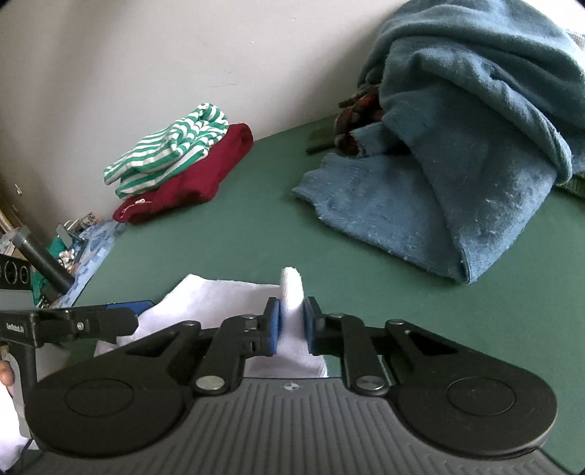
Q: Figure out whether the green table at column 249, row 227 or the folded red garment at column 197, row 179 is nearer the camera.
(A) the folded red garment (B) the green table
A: (B)
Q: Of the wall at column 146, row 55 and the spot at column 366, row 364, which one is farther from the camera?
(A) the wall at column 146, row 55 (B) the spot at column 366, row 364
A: (A)
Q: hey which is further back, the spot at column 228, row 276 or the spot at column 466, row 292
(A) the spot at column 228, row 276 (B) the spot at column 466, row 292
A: (A)
